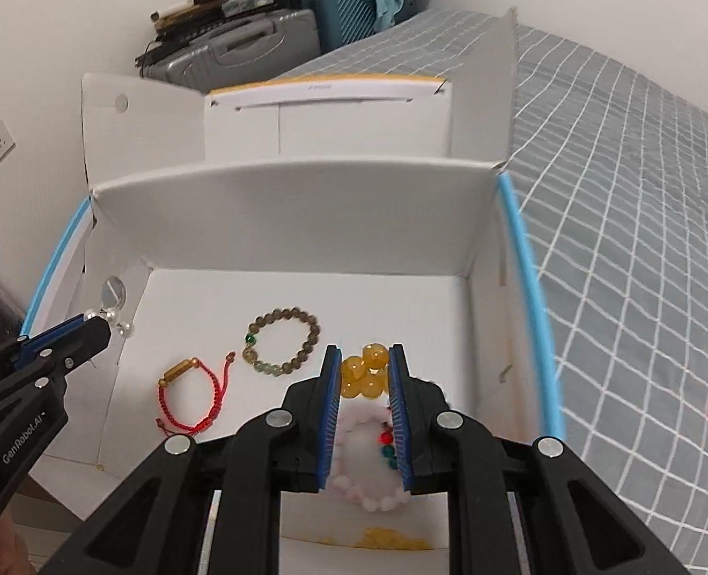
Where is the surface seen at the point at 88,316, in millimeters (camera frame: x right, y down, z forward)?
(-151, 18, 142)

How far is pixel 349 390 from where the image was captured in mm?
119

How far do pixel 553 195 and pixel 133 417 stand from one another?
517mm

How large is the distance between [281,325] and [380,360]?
0.16 metres

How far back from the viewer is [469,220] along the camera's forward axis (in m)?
0.22

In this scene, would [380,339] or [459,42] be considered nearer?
[380,339]

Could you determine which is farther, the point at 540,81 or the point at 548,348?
the point at 540,81

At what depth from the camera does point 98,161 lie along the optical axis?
0.725 feet

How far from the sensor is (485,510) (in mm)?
45

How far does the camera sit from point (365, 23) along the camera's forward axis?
74.9cm

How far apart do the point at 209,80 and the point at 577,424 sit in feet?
2.76

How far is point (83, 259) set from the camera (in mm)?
218

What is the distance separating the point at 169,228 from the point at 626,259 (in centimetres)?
47.4

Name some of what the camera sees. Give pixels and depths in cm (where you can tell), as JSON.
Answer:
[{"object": "box", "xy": [305, 216], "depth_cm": 23.6}, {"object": "brown bead bracelet", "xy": [281, 342]}, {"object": "red cord bracelet", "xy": [187, 398]}, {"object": "grey checked cover", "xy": [626, 248], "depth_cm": 28.9}, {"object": "pale pink bead bracelet", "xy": [363, 500]}, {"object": "yellow amber bead bracelet", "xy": [362, 371]}]

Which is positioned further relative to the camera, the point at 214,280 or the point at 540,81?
the point at 540,81

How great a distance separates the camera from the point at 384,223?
23.4 centimetres

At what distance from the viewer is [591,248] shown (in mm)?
292

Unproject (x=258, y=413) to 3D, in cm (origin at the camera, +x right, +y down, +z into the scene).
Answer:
(-7.3, 9.6, 23.2)
